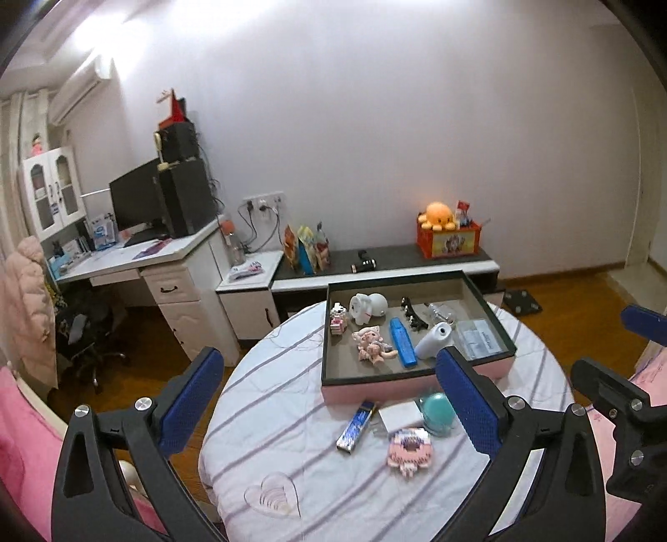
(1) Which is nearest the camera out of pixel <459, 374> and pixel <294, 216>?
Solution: Pixel <459, 374>
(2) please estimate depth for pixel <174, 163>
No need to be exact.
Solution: About 1006 mm
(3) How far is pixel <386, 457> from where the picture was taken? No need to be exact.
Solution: About 243 mm
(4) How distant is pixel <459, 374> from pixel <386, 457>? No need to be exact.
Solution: About 242 mm
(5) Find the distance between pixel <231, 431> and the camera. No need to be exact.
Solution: About 294 mm
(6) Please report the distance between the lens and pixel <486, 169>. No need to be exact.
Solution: About 1211 mm
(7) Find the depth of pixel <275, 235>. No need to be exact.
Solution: About 1479 mm
